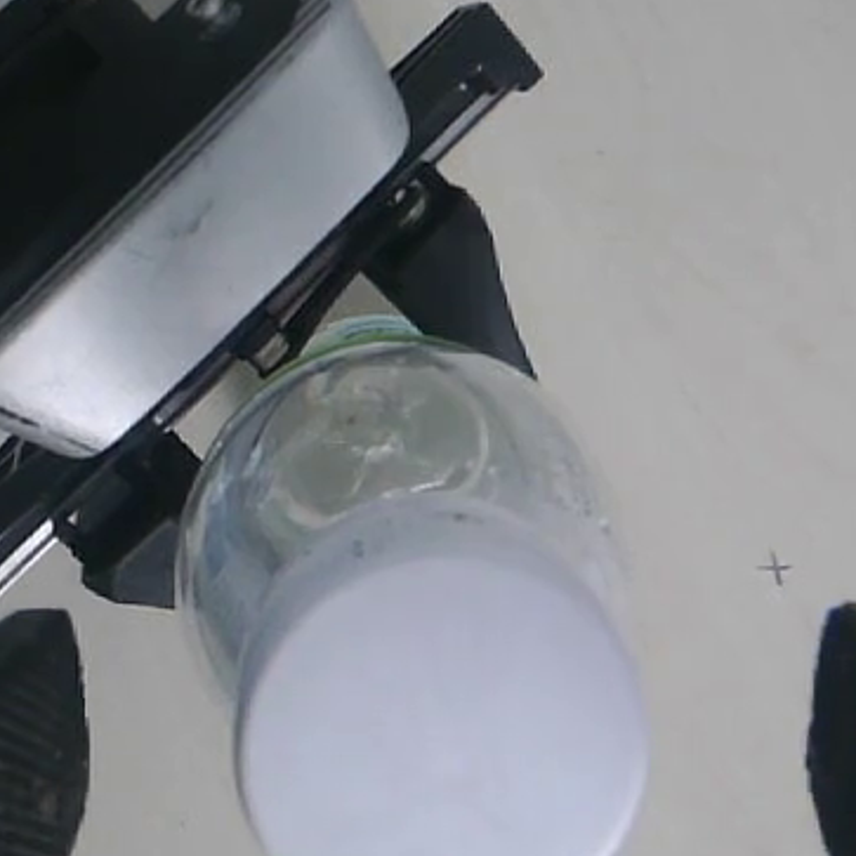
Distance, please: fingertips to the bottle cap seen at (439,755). Something like 0.9 centimetres.
